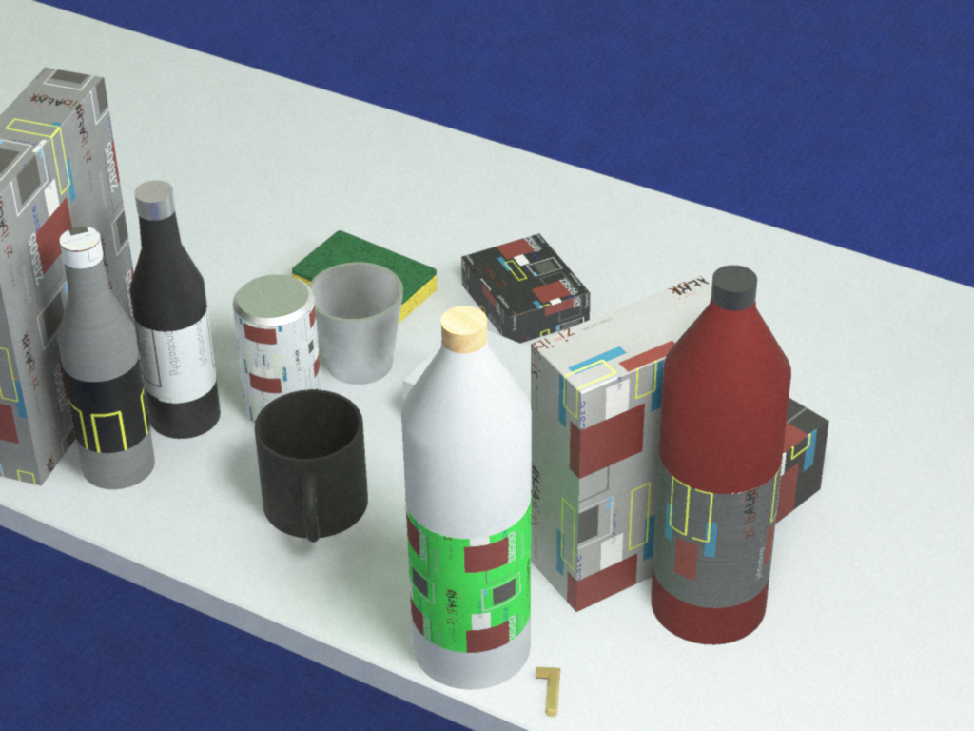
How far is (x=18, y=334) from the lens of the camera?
1.597m

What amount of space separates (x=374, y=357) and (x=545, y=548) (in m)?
0.271

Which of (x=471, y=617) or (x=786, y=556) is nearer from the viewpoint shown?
(x=471, y=617)

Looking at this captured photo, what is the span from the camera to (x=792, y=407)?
1.636 metres

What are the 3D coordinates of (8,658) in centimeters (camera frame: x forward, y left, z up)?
(251.5, 58.2, -35.6)

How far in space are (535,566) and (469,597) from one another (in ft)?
0.538

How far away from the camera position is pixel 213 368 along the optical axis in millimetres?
1714

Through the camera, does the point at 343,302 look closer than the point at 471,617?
No

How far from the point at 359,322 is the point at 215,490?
0.183 metres

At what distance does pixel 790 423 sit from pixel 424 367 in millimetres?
310

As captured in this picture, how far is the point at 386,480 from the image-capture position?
168.8 cm

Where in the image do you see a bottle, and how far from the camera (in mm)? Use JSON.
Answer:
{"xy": [102, 371], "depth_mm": 1604}

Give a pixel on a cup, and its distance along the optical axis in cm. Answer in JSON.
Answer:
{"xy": [349, 336], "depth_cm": 173.4}

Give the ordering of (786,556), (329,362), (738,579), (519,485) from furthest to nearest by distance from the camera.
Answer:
(329,362) → (786,556) → (738,579) → (519,485)

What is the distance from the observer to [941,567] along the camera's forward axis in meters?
1.604

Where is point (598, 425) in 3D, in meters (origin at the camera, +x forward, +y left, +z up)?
(1.461, -0.079, -0.043)

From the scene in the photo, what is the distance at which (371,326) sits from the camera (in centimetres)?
173.0

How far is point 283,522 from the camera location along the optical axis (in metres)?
1.634

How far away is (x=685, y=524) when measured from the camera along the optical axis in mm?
1477
